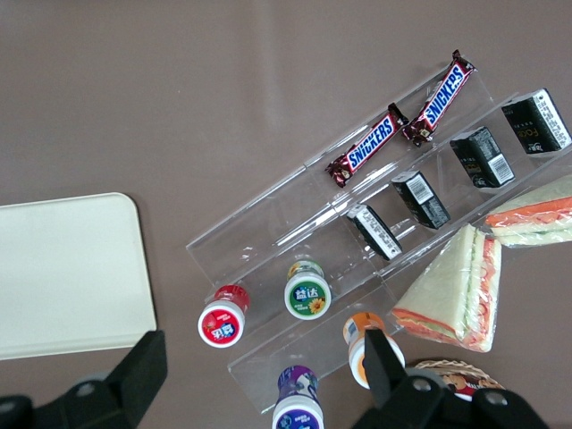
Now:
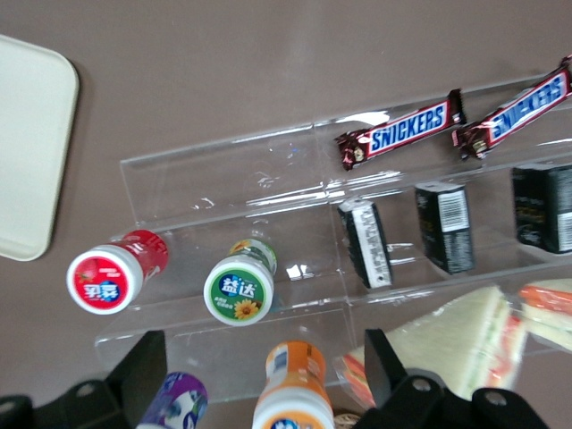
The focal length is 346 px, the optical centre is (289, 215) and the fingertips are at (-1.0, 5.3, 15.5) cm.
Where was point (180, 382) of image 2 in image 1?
[294, 371]
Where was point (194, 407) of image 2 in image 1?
[310, 382]
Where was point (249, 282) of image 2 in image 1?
[311, 287]
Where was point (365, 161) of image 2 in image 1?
[351, 176]
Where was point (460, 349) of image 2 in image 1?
[456, 272]
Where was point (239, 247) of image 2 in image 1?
[293, 269]
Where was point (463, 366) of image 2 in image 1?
[460, 281]
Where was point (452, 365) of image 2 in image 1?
[454, 283]
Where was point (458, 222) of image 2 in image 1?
[426, 194]
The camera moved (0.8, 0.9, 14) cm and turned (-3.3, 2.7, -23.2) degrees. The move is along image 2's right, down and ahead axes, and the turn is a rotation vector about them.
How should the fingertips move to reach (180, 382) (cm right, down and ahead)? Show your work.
In image 1: (294, 371)
Lens distortion: small
Without the rotation = (294, 371) rotated by (3.3, -2.7, 23.2) degrees = (221, 335)
Shift in y = 335 - 382 = -47 px
Pixels from centre = 335 - 215 = 120 px
Depth = (focal length × move down - pixels from centre × move ahead) / shift = (346 × 0.9 - 120 × 14) / (-47) = (311.4 - 1680) / (-47) = -1368.6 / (-47) = 29.1 cm
Right of the camera ≈ -9.3 cm
Down from the camera ≈ 14.2 cm
From the fingertips = (right, down, depth) - fingertips = (-9.3, 14.2, 29.1) - (-1.0, 5.3, 15.5) = (-8.3, 8.9, 13.6) cm
Between the fingers? no
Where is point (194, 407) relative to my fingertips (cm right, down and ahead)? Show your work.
In image 1: (310, 382)
Lens distortion: small
Without the rotation = (310, 382) rotated by (3.3, -2.7, 23.2) degrees = (232, 351)
Shift in y = 351 - 407 = -56 px
Pixels from centre = 351 - 215 = 136 px
Depth = (focal length × move down - pixels from centre × move ahead) / shift = (346 × 0.9 - 136 × 14) / (-56) = (311.4 - 1904) / (-56) = -1592.6 / (-56) = 28.4 cm
Right of the camera ≈ -7.9 cm
Down from the camera ≈ 16.1 cm
From the fingertips = (right, down, depth) - fingertips = (-7.9, 16.1, 28.4) - (-1.0, 5.3, 15.5) = (-6.9, 10.8, 12.9) cm
Between the fingers? no
